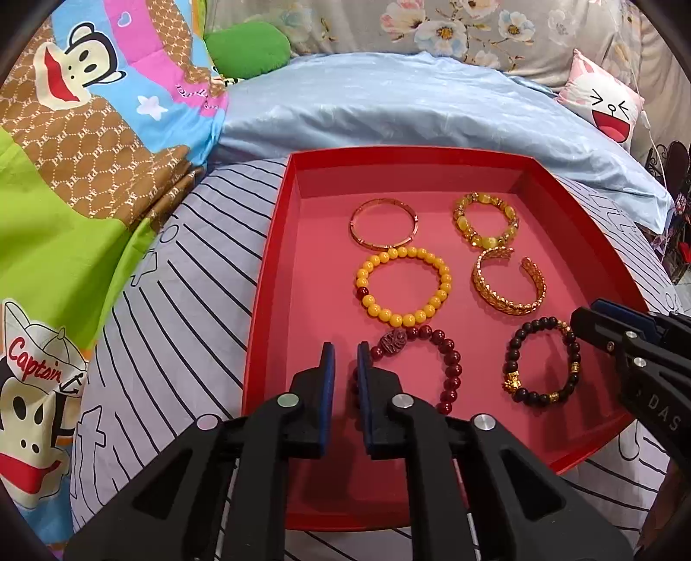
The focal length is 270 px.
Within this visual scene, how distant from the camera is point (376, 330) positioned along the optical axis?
15.3 centimetres

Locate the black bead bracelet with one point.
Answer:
(542, 360)

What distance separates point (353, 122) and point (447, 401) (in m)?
0.36

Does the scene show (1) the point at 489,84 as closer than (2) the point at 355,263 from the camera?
No

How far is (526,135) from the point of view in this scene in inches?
12.13

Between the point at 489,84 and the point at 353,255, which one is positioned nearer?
the point at 353,255

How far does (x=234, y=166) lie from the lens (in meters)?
0.30

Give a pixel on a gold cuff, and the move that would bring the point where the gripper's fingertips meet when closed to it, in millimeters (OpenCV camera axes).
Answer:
[508, 285], offset (117, -31, 35)

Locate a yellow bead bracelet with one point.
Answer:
(404, 287)

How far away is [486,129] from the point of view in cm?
31.4

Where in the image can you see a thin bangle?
[383,225]

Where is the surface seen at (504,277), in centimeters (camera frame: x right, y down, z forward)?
(11.6, -0.3, 17.0)

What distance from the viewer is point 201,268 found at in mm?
193

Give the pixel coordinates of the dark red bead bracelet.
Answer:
(449,367)

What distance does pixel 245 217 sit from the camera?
231 millimetres

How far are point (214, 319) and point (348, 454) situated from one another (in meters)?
0.12

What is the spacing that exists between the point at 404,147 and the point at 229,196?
18.4 cm

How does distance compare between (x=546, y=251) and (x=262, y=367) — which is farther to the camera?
(x=546, y=251)

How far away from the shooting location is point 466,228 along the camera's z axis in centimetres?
19.6

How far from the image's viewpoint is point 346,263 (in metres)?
0.19

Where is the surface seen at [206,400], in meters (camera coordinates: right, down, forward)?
(-0.082, 0.070, 0.130)

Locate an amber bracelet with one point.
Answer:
[485,219]

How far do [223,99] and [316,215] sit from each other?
41.6cm
